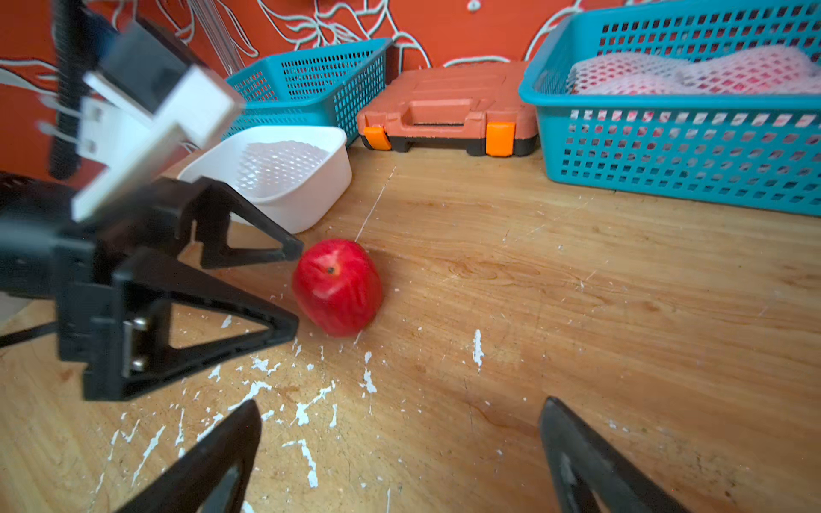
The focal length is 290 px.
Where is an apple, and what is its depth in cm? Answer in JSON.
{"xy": [335, 282], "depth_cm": 21.5}
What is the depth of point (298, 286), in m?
0.222
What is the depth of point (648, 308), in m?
0.222
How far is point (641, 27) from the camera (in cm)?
37.4
